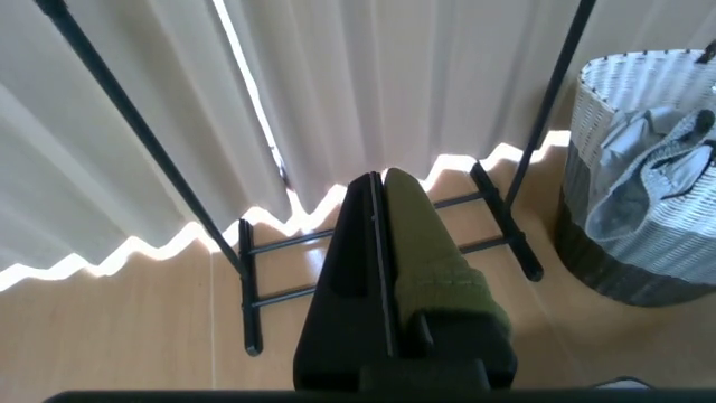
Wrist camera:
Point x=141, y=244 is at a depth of 111.1 centimetres.
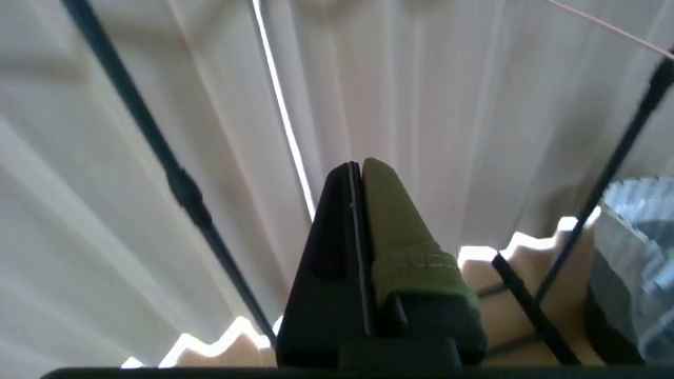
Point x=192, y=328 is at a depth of 102.3 centimetres.
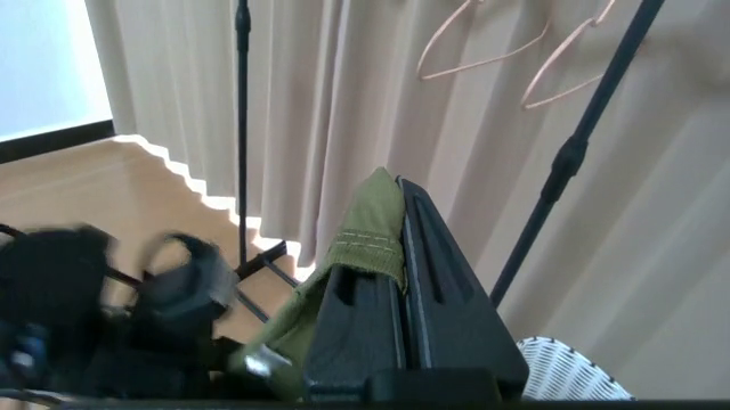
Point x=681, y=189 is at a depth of 61.5 centimetres.
